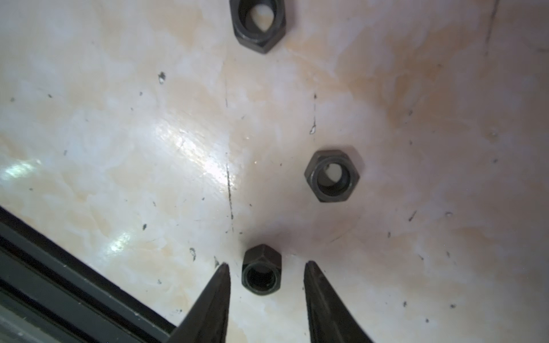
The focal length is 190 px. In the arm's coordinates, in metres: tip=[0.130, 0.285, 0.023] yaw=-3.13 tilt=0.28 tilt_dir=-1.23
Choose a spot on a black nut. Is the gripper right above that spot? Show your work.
Black nut: at (262, 265)
Spot straight below the gripper: (266, 268)
Error right in the image ≈ -0.002 m
Error up in the image ≈ 0.002 m
Image right, in the arm's axes = (cos(yaw), sin(yaw)) = (cos(-3.13), sin(-3.13)) = (-1.000, -0.012)
Image up, in the arm's axes = (-sin(yaw), cos(yaw)) = (0.012, -1.000)
Move = error right · image right + error up · image up = -0.002 · (-1.000, -0.012) + 0.002 · (0.012, -1.000) = (0.002, -0.002) m
Goal = tip + move = (0.130, 0.285) + (0.002, -0.002) = (0.132, 0.283) m
Length of the move = √(0.002² + (-0.002)²) = 0.003 m
Lined up (within 0.02 m)? 0.003 < 0.02, so yes
